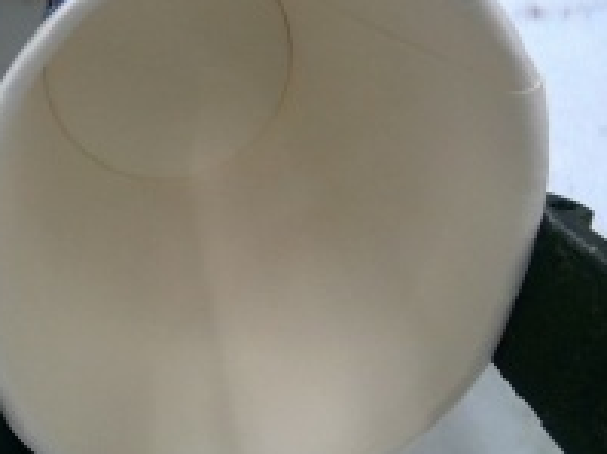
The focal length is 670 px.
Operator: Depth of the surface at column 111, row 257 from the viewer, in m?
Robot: 0.125
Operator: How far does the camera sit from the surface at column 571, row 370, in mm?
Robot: 94
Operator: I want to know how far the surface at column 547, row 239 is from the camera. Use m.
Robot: 0.099
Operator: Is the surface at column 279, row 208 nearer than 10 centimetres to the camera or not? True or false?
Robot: false
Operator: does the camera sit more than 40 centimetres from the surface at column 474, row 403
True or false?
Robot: false
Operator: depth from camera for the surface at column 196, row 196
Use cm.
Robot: 15.3
